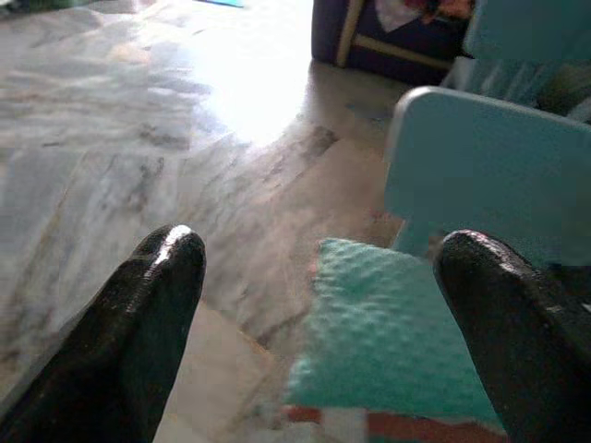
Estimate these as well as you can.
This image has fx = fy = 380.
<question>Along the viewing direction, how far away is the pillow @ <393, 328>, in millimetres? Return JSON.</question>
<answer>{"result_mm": 460}</answer>
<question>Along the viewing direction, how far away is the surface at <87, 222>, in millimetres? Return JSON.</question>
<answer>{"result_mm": 1046}</answer>
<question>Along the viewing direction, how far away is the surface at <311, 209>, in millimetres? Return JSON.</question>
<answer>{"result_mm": 1243}</answer>
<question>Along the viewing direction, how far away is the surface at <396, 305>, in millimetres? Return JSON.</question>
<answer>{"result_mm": 482}</answer>
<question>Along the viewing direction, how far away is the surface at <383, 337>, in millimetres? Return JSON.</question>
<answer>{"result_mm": 451}</answer>
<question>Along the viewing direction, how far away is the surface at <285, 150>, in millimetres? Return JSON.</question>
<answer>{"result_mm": 1428}</answer>
